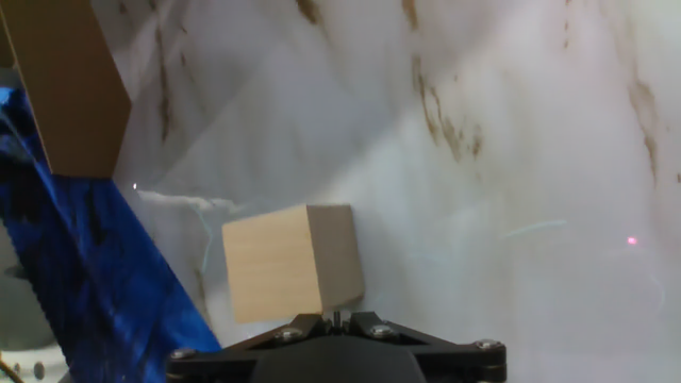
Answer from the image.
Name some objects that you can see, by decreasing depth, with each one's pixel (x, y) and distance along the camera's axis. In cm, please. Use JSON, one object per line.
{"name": "wooden block", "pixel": [6, 56], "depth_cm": 43.1}
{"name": "brown cardboard box", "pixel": [80, 102], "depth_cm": 37.2}
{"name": "blue plastic sheet", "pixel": [115, 309], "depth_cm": 35.7}
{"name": "wooden block", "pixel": [301, 259], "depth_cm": 26.2}

